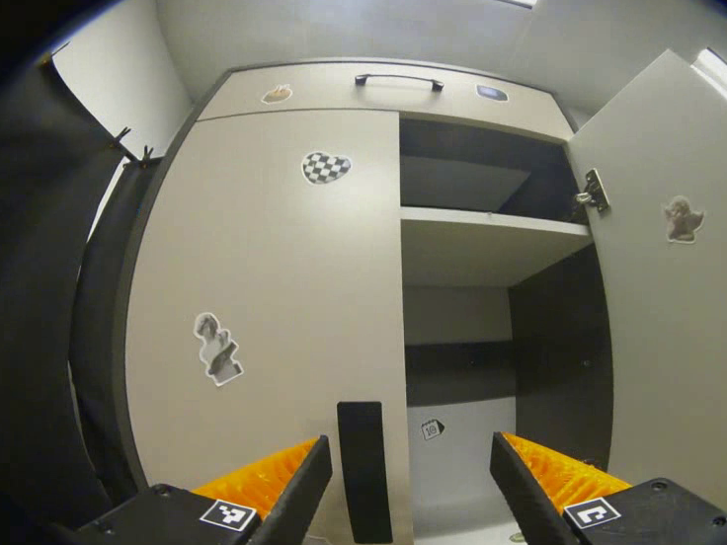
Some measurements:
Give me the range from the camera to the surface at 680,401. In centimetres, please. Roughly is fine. 14
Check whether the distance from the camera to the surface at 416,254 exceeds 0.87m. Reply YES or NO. NO
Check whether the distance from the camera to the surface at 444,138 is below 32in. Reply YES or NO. YES
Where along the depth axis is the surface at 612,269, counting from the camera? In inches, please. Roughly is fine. 10
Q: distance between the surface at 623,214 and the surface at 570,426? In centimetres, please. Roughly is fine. 31
